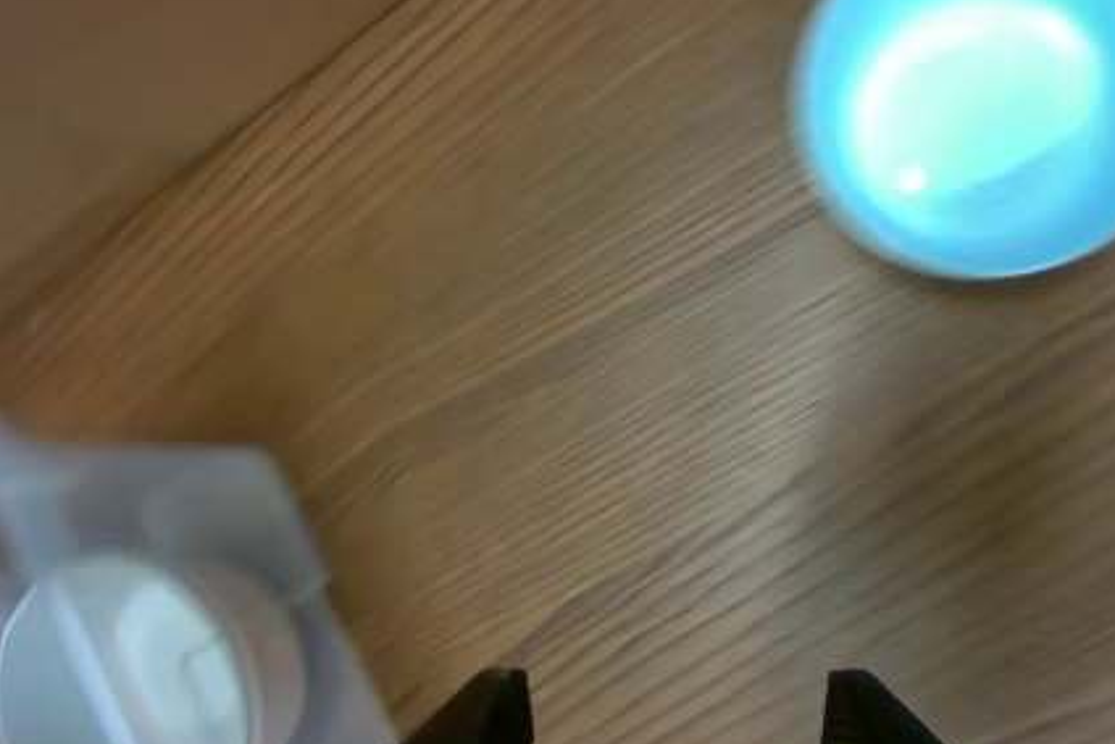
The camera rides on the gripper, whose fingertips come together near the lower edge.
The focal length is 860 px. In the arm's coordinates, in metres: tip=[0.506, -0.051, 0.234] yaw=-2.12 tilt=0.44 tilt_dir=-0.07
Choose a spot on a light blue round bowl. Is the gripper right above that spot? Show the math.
Light blue round bowl: pixel (1003, 85)
Spot straight below the gripper: (793, 472)
Error right in the image ≈ 0.073 m
Error up in the image ≈ 0.143 m
Image right, in the arm's axes = (cos(yaw), sin(yaw)) = (cos(-2.12), sin(-2.12)) = (-0.522, -0.853)
Image up, in the arm's axes = (-sin(yaw), cos(yaw)) = (0.853, -0.522)
Move = error right × image right + error up × image up = 0.073 × (-0.522, -0.853) + 0.143 × (0.853, -0.522) = (0.084, -0.137) m
Target = tip + move = (0.506, -0.051) + (0.084, -0.137) = (0.590, -0.188) m
Distance to move = √(0.084² + (-0.137)²) = 0.161 m
Lined up (within 0.02 m)? 0.161 ≥ 0.02, so no
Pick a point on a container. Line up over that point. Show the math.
Container: pixel (103, 711)
Spot straight below the gripper: (793, 472)
Error right in the image ≈ -0.280 m
Error up in the image ≈ -0.104 m
Image right, in the arm's axes = (cos(yaw), sin(yaw)) = (cos(-2.12), sin(-2.12)) = (-0.522, -0.853)
Image up, in the arm's axes = (-sin(yaw), cos(yaw)) = (0.853, -0.522)
Move = error right × image right + error up × image up = -0.280 × (-0.522, -0.853) + (-0.104) × (0.853, -0.522) = (0.057, 0.293) m
Target = tip + move = (0.506, -0.051) + (0.057, 0.293) = (0.563, 0.242) m
Distance to move = √(0.057² + 0.293²) = 0.298 m
Lined up to begin with (within 0.02 m)? 0.298 ≥ 0.02, so no
